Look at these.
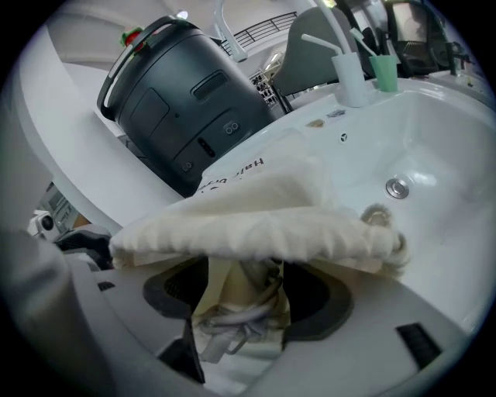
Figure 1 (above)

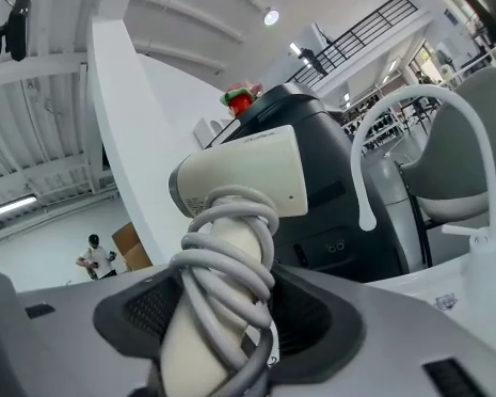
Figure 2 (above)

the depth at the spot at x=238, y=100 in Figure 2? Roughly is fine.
45 centimeters.
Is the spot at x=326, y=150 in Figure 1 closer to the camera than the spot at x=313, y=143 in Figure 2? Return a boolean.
True
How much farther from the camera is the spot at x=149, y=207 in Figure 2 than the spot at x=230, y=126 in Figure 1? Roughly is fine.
7 centimeters.
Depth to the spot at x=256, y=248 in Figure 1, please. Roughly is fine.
6 centimeters.
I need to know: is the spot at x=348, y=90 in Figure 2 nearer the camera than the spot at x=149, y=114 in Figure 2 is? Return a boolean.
False
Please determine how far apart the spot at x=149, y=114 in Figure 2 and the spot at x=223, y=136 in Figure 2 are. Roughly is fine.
36 centimeters.
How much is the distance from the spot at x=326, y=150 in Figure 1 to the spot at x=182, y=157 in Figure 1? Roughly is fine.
47 centimeters.
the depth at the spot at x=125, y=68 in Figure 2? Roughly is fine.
50 centimeters.
